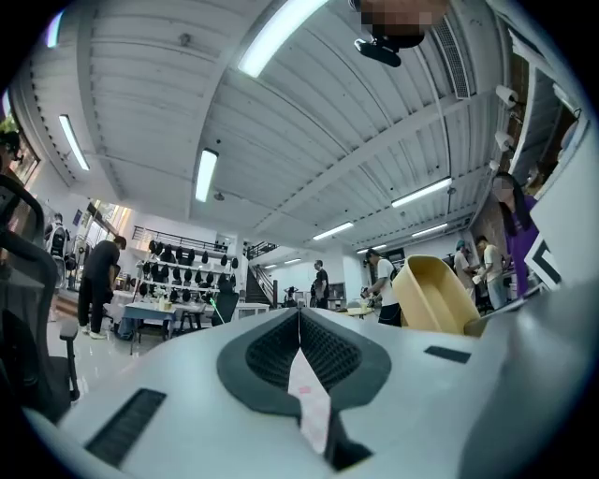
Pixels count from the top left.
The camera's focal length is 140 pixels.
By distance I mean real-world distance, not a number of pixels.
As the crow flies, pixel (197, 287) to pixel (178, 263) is 0.7 m.
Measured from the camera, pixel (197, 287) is 2.5 m away.
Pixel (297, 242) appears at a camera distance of 5.5 m.
